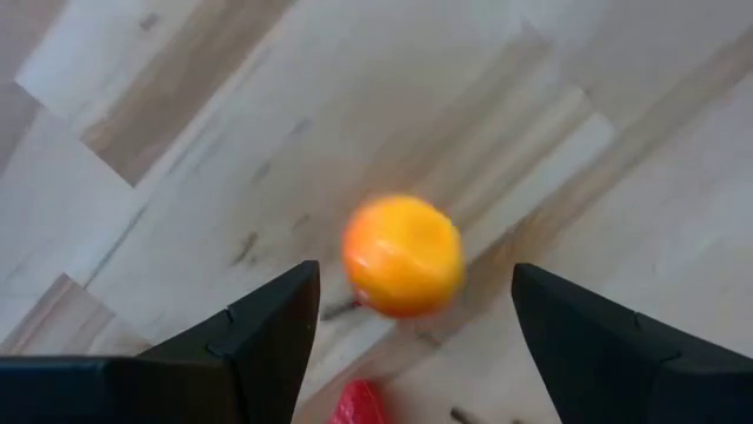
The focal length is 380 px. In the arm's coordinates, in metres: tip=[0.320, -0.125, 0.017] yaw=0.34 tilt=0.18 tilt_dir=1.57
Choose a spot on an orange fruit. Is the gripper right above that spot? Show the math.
Orange fruit: pixel (402, 256)
Going straight down, the gripper lands at: (414, 281)
Gap right in the image ≈ -0.005 m
Gap up in the image ≈ 0.011 m
Image right, in the arm's axes = (cos(yaw), sin(yaw)) = (cos(0.34), sin(0.34)) = (0.943, 0.333)
Image up, in the arm's axes = (-sin(yaw), cos(yaw)) = (-0.333, 0.943)
Move = gap right * image right + gap up * image up = -0.005 * (0.943, 0.333) + 0.011 * (-0.333, 0.943) = (-0.008, 0.009) m
Goal = tip + move = (0.320, -0.125) + (-0.008, 0.009) = (0.312, -0.116) m
Distance to move = sqrt((-0.008)^2 + 0.009^2) = 0.012 m
Lined up (within 0.02 m)? 0.012 < 0.02, so yes
